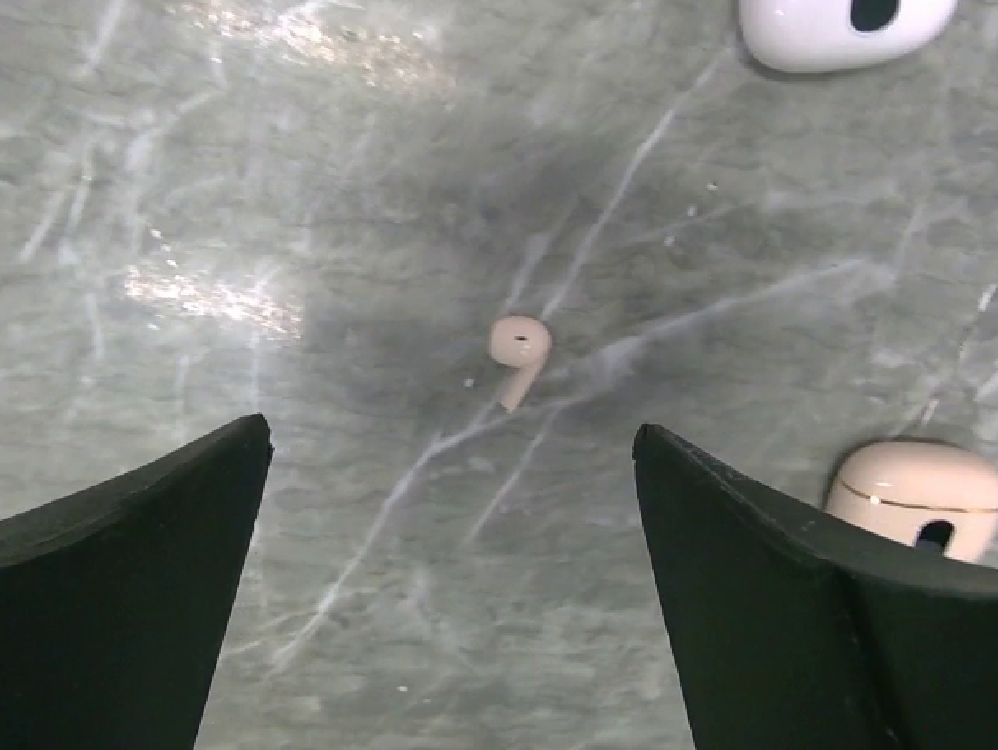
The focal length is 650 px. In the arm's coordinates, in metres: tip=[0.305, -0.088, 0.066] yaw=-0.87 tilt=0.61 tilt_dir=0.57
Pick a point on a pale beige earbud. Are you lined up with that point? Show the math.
Pale beige earbud: at (521, 342)
Going straight down, the gripper lands at: (444, 366)
Gap right in the picture ≈ 0.022 m
Gap up in the picture ≈ 0.011 m
Picture right, in the arm's axes = (cos(yaw), sin(yaw)) = (cos(-0.87), sin(-0.87)) = (0.645, -0.764)
Picture up, in the arm's axes = (-sin(yaw), cos(yaw)) = (0.764, 0.645)
Move = gap right · picture right + gap up · picture up = 0.022 · (0.645, -0.764) + 0.011 · (0.764, 0.645) = (0.023, -0.010) m
Goal = tip + move = (0.305, -0.088) + (0.023, -0.010) = (0.328, -0.098) m
Length of the move = √(0.023² + (-0.010)²) = 0.025 m
Lined up (within 0.02 m)? 0.025 ≥ 0.02, so no
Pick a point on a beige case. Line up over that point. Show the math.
Beige case: at (913, 493)
Going straight down, the gripper lands at: (444, 366)
Gap right in the picture ≈ 0.147 m
Gap up in the picture ≈ -0.036 m
Picture right, in the arm's axes = (cos(yaw), sin(yaw)) = (cos(-0.87), sin(-0.87)) = (0.645, -0.764)
Picture up, in the arm's axes = (-sin(yaw), cos(yaw)) = (0.764, 0.645)
Move = gap right · picture right + gap up · picture up = 0.147 · (0.645, -0.764) + (-0.036) · (0.764, 0.645) = (0.067, -0.136) m
Goal = tip + move = (0.305, -0.088) + (0.067, -0.136) = (0.372, -0.224) m
Length of the move = √(0.067² + (-0.136)²) = 0.152 m
Already lined up (within 0.02 m)? 0.152 ≥ 0.02, so no
